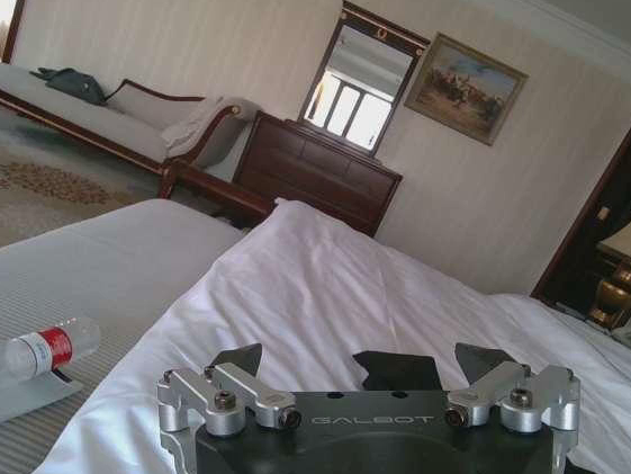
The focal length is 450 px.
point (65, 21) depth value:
3629mm
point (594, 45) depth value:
3388mm
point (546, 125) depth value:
3531mm
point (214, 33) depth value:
3569mm
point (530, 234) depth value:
3709mm
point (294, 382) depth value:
605mm
